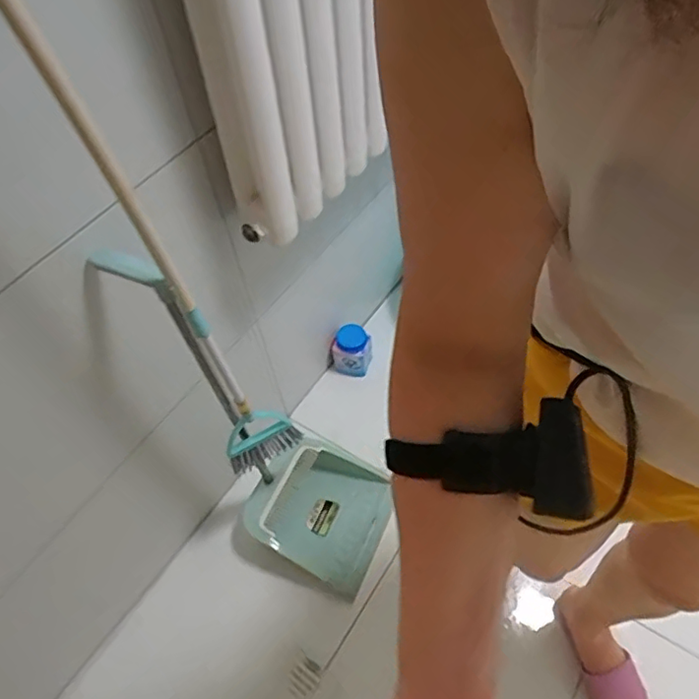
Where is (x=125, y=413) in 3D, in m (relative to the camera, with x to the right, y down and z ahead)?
(-0.357, 0.103, 0.924)

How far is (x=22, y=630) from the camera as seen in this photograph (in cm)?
93.7

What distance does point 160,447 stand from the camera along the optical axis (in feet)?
3.324

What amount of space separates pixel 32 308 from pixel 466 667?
62.6 centimetres

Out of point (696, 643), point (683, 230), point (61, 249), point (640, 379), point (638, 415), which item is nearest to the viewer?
point (683, 230)

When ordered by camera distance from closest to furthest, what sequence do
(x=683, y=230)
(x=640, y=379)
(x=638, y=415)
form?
(x=683, y=230)
(x=640, y=379)
(x=638, y=415)

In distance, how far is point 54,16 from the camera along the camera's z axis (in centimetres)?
50.9

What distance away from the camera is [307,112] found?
2.531 feet

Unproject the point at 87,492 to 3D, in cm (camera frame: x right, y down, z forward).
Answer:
(-41.7, 22.8, 92.1)

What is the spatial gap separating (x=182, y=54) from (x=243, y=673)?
118.2 cm

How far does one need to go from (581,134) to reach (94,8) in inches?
21.85

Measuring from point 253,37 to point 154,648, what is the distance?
1.123 metres

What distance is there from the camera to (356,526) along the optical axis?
1.212 metres

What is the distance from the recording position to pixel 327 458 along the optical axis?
123.5 cm

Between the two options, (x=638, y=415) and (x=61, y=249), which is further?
(x=61, y=249)

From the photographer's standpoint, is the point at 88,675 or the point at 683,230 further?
the point at 88,675

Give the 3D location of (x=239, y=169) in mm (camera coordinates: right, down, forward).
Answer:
(-151, -247, 797)

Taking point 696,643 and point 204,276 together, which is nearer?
point 204,276

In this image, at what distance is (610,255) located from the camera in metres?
0.245

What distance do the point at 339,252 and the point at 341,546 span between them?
0.614 meters

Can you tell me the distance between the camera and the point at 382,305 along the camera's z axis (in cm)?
152.7

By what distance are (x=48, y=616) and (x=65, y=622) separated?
0.047 metres

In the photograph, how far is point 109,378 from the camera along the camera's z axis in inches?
34.52
